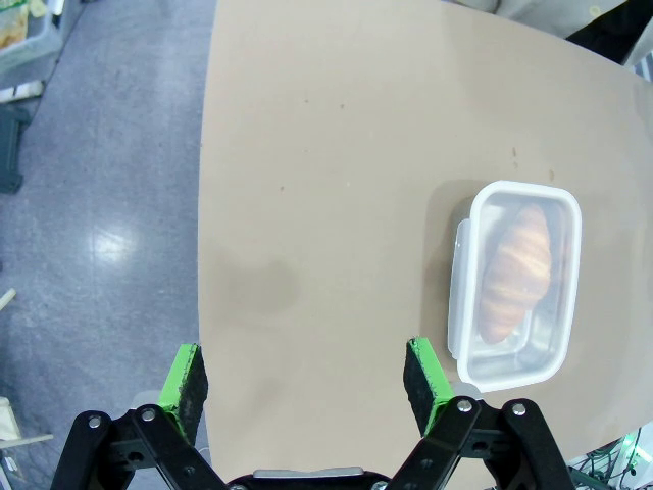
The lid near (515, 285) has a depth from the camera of 35.8 centimetres.
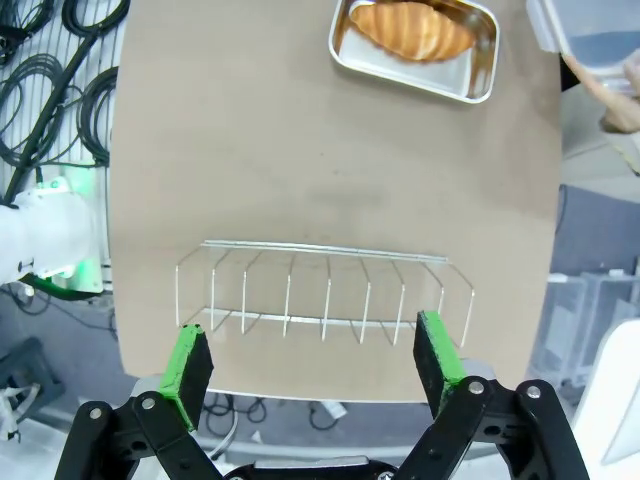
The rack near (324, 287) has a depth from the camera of 43.2 centimetres.
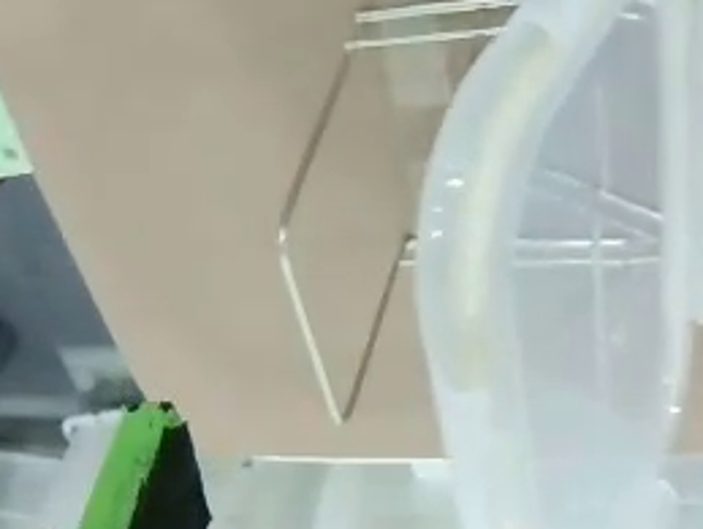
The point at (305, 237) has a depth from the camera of 35.3 centimetres.
